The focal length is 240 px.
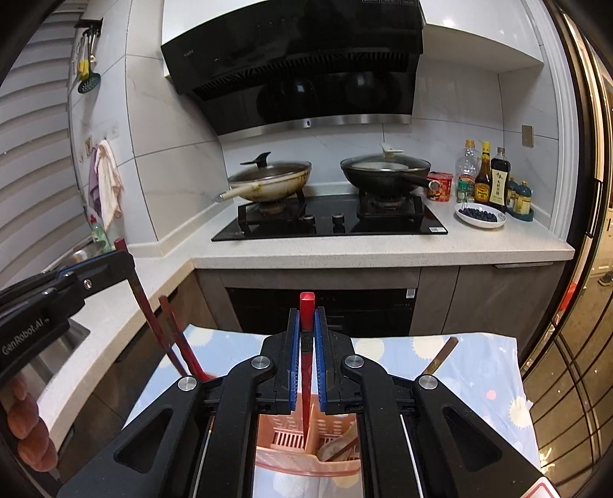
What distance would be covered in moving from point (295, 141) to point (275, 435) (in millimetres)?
1081

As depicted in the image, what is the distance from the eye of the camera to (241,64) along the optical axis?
1.901ft

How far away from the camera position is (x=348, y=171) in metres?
0.744

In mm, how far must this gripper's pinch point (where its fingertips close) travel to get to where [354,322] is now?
626

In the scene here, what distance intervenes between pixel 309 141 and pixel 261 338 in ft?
2.924

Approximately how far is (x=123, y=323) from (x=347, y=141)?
1064mm

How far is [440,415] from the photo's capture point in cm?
4.6

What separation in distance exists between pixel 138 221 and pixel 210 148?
0.510 m

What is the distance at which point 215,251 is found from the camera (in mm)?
694

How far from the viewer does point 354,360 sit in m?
0.076

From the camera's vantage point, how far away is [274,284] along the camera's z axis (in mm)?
687

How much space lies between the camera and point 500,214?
2.022ft

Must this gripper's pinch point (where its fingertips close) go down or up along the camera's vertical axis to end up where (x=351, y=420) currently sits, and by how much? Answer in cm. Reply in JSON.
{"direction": "down", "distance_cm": 14.2}

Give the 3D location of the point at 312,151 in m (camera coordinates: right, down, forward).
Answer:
(0.020, -0.489, 1.017)

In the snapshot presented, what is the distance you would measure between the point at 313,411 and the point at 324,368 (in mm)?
177

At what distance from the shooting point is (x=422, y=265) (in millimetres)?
561

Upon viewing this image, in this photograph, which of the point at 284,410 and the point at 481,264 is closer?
the point at 284,410

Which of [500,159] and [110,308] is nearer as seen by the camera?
[110,308]

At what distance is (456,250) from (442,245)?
44 millimetres

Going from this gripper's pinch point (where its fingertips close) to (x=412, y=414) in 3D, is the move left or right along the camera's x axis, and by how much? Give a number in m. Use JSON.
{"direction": "right", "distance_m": 0.031}

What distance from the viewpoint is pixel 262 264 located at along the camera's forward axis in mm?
644

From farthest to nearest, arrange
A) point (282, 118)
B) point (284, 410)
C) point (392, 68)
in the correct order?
point (282, 118)
point (392, 68)
point (284, 410)

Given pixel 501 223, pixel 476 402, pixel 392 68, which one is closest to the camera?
pixel 476 402

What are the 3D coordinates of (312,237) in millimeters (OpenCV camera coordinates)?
(14, -58, 689)

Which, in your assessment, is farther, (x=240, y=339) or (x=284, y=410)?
(x=240, y=339)

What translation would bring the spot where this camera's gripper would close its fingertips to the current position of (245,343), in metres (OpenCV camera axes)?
(-0.122, 0.128, 0.297)

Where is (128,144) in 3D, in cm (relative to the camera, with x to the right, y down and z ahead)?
(-57.5, -36.3, 53.1)
